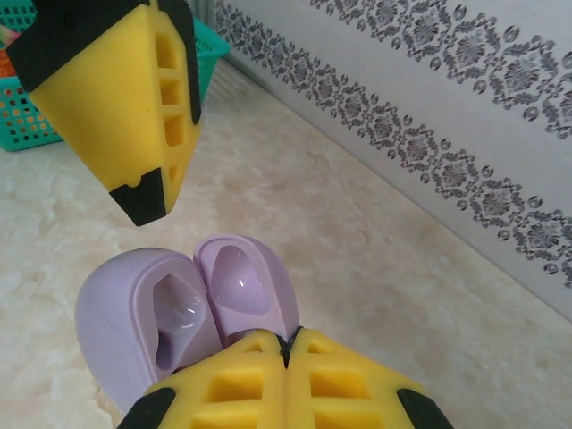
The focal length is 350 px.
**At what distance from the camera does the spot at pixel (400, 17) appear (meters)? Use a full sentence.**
The z-distance from the camera to the spot at pixel (400, 17) is 0.424m.

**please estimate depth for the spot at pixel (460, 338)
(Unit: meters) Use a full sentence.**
The spot at pixel (460, 338) is at a depth of 0.363m.

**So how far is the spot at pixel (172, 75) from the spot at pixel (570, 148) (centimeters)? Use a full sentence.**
The real-world distance between the spot at pixel (172, 75) and the spot at pixel (570, 148) is approximately 39.9cm.

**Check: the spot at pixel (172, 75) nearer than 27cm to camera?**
Yes.

